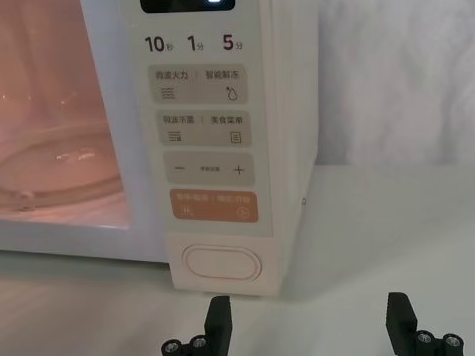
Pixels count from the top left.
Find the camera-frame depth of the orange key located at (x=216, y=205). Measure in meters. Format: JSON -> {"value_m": 0.257}
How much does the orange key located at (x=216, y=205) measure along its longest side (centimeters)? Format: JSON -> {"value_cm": 5.8}
